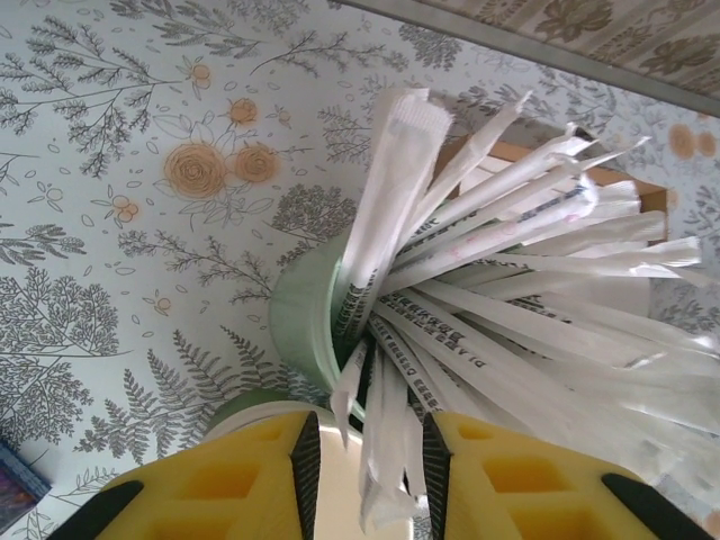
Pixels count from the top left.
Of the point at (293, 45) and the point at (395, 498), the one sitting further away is the point at (293, 45).
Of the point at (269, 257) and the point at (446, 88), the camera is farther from the point at (446, 88).
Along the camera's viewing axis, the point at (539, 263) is 17.7 cm out.
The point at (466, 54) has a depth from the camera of 38.8 cm.
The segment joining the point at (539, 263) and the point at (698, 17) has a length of 39.8 cm.
